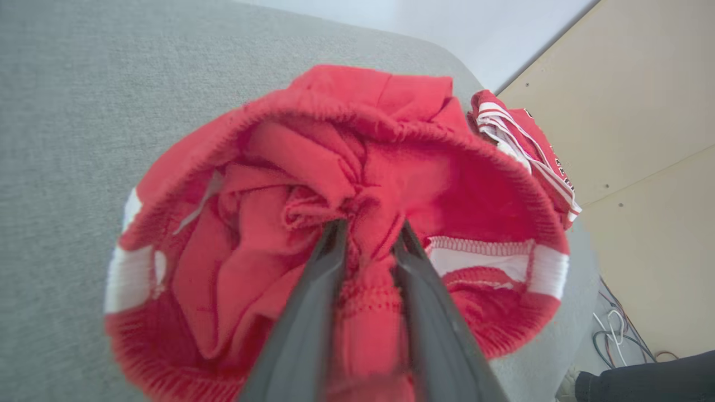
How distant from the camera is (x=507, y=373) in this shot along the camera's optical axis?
0.749 ft

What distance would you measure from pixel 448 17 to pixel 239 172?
2.441 feet

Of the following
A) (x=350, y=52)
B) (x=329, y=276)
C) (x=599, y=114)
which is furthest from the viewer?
(x=599, y=114)

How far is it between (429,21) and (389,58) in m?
0.366

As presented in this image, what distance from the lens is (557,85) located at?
0.902 meters

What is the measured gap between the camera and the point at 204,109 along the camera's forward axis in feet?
0.569

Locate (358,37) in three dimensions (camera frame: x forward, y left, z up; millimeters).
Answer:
(358, -1, 237)

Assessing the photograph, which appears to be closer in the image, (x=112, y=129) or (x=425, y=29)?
(x=112, y=129)

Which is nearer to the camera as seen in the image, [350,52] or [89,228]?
[89,228]

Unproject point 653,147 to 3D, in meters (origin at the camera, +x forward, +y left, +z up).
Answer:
(0.771, -0.905, 0.198)

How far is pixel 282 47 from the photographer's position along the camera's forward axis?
0.849 feet

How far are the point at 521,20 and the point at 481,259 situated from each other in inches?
37.13

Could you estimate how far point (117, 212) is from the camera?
0.398ft

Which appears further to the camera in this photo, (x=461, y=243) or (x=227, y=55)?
(x=227, y=55)

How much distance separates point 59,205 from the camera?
0.111m

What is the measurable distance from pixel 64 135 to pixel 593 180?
4.112ft

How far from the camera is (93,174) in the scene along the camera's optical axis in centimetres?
12.3

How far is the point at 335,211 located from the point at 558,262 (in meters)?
0.091

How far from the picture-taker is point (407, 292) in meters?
0.077

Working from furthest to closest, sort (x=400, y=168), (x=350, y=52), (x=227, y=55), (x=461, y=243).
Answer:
(x=350, y=52) → (x=227, y=55) → (x=461, y=243) → (x=400, y=168)

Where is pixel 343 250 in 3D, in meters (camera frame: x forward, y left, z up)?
(0.084, 0.004, -0.012)

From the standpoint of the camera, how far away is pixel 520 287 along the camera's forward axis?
0.113m

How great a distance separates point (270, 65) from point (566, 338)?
1.407 ft
